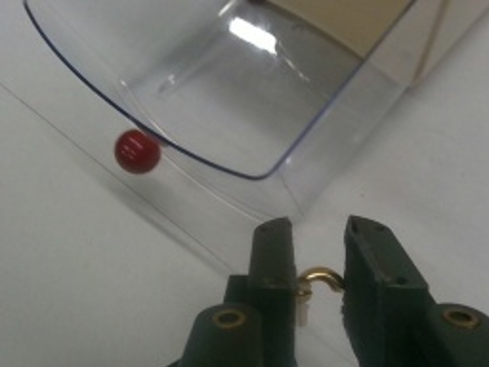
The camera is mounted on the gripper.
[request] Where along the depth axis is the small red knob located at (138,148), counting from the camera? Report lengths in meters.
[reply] 0.15 meters
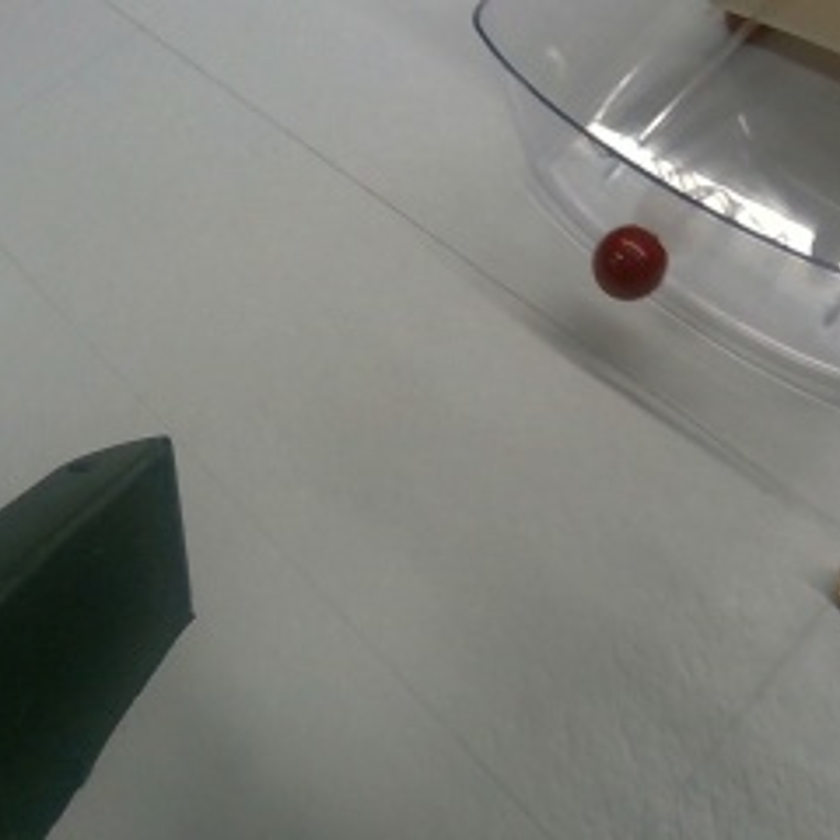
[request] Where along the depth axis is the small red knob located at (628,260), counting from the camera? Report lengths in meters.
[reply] 0.17 meters
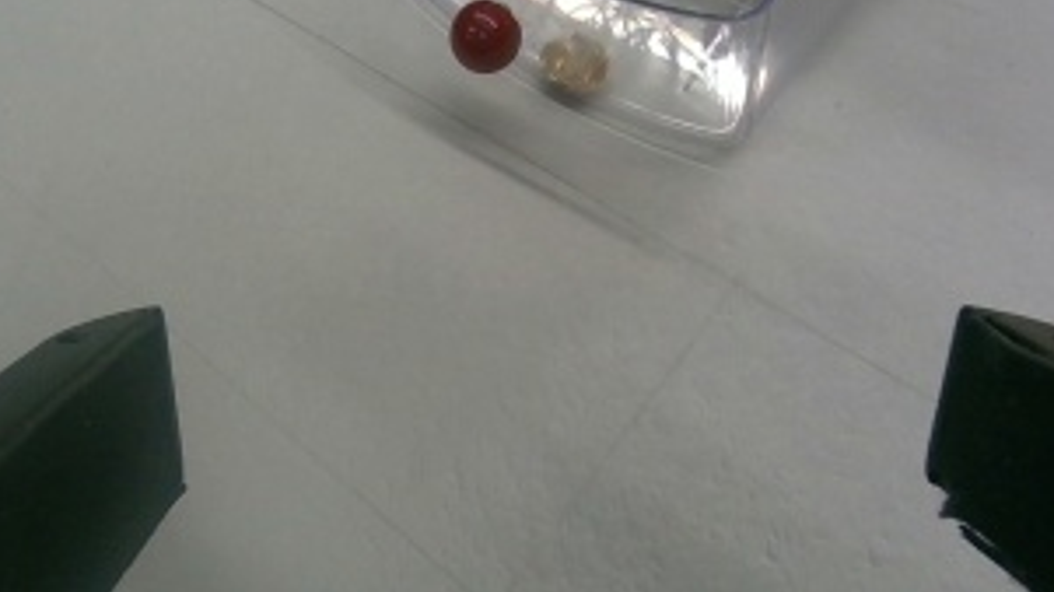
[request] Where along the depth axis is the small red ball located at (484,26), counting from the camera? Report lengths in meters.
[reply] 0.18 meters
